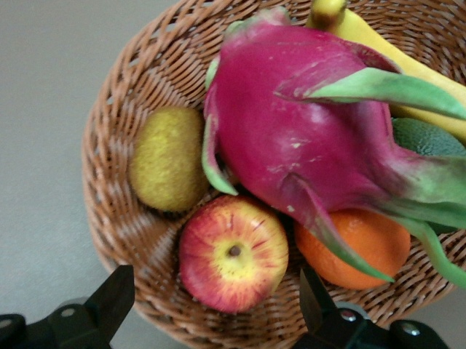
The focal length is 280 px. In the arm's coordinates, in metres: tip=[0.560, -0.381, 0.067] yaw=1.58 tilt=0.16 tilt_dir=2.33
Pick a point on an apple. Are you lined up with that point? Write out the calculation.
Apple: at (234, 243)
Spot straight below the gripper: (217, 284)
Error right in the picture ≈ 0.010 m
Error up in the picture ≈ 0.025 m
Picture right, in the arm's axes = (cos(yaw), sin(yaw)) = (cos(1.58), sin(1.58)) = (-0.009, 1.000)
Picture up, in the arm's axes = (-sin(yaw), cos(yaw)) = (-1.000, -0.009)
Move = error right × picture right + error up × picture up = 0.010 × (-0.009, 1.000) + 0.025 × (-1.000, -0.009) = (-0.025, 0.010) m
Target = tip + move = (0.560, -0.381) + (-0.025, 0.010) = (0.535, -0.371) m
Distance to move = √((-0.025)² + 0.010²) = 0.027 m
Lined up (within 0.02 m)? 0.027 ≥ 0.02, so no
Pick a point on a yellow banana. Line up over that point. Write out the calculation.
Yellow banana: at (330, 16)
Spot straight below the gripper: (217, 284)
Error right in the picture ≈ 0.062 m
Error up in the picture ≈ 0.147 m
Picture right, in the arm's axes = (cos(yaw), sin(yaw)) = (cos(1.58), sin(1.58)) = (-0.009, 1.000)
Picture up, in the arm's axes = (-sin(yaw), cos(yaw)) = (-1.000, -0.009)
Move = error right × picture right + error up × picture up = 0.062 × (-0.009, 1.000) + 0.147 × (-1.000, -0.009) = (-0.148, 0.061) m
Target = tip + move = (0.560, -0.381) + (-0.148, 0.061) = (0.412, -0.320) m
Distance to move = √((-0.148)² + 0.061²) = 0.160 m
Lined up already (within 0.02 m)? 0.160 ≥ 0.02, so no
